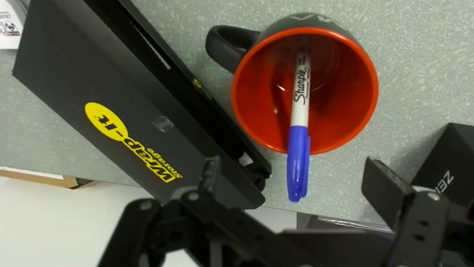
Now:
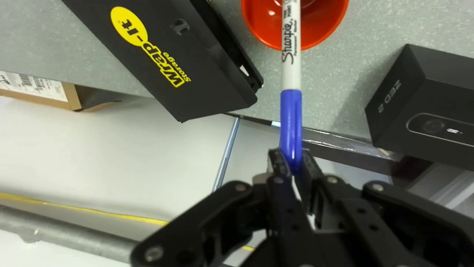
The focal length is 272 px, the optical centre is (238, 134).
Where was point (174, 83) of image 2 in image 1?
[163, 178]
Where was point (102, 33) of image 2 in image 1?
[79, 127]
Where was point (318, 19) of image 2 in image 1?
[335, 108]
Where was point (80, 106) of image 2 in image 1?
[76, 184]
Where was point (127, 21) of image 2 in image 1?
[103, 117]
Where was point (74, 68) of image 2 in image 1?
[57, 159]
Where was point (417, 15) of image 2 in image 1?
[460, 90]
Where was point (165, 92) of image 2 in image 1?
[155, 185]
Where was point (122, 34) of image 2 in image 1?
[99, 128]
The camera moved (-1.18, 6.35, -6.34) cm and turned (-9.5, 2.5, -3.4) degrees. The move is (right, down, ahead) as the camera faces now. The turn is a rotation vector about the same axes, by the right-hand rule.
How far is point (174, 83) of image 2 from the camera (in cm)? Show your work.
In image 1: (163, 178)
Lens distortion: small
Corrected for the turn = (163, 178) rotated by (9.5, -2.5, 3.4) degrees = (150, 128)
Disparity in y = 128 - 83 = 45 px
Pixels from centre = 128 - 134 = -6 px
Depth = (focal length * move down - pixels from centre * move ahead) / disparity = (272 * 6.35 - (-6) * (-6.34)) / 45 = (1727.2 - 38.04) / 45 = 1689.16 / 45 = 37.5 cm
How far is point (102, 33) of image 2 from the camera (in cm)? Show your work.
In image 1: (79, 127)
Lens distortion: small
Corrected for the turn = (79, 127) rotated by (9.5, -2.5, 3.4) degrees = (61, 70)
Disparity in x = 61 - 102 = -41 px
Pixels from centre = 61 - 238 = -177 px
Depth = (focal length * move right - pixels from centre * move ahead) / disparity = (272 * (-1.18) - (-177) * (-6.34)) / (-41) = (-320.96 - 1122.18) / (-41) = -1443.14 / (-41) = 35.2 cm
